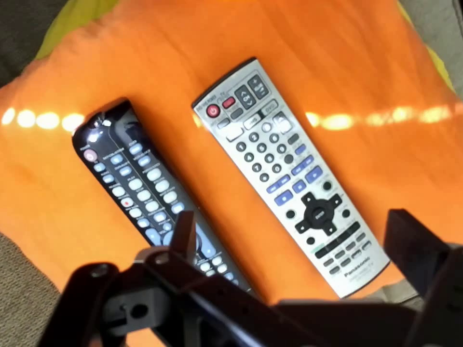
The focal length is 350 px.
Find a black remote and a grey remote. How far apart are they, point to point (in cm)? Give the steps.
Black remote: at (113, 143), depth ≈ 21.6 cm
Grey remote: at (241, 109), depth ≈ 22.5 cm
Difference across the image ≈ 8.2 cm
Depth difference = 22.5 − 21.6 = 0.9 cm
Total distance = √(difference across the image² + depth difference²) = √(8.2² + 0.9²) = 8.2 cm
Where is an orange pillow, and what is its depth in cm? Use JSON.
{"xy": [340, 51], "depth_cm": 23.7}
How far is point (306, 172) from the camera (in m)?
0.242
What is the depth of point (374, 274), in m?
0.270
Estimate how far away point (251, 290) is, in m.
0.268
